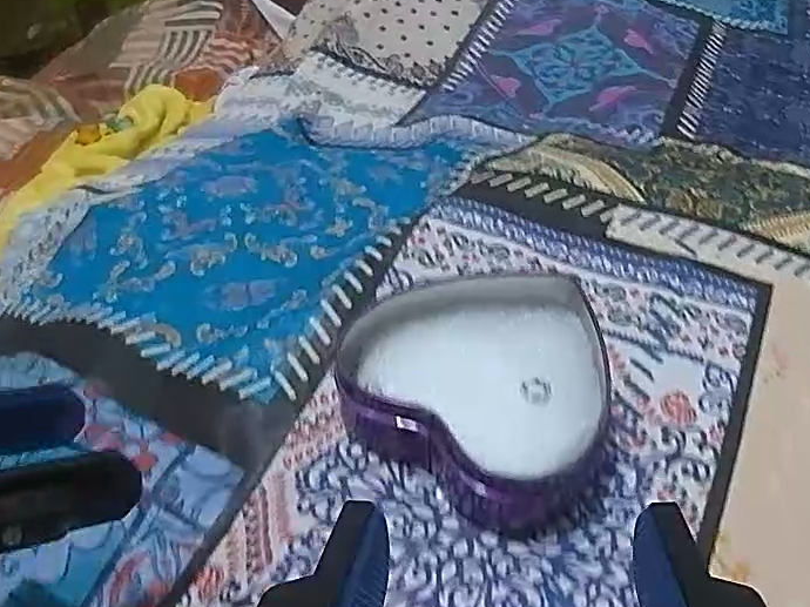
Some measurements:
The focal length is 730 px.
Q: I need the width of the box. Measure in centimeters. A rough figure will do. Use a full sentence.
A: For the box, the width is 9cm.
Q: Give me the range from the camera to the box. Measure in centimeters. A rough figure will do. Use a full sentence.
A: Relative to the camera, the box sits at a depth of 25cm.
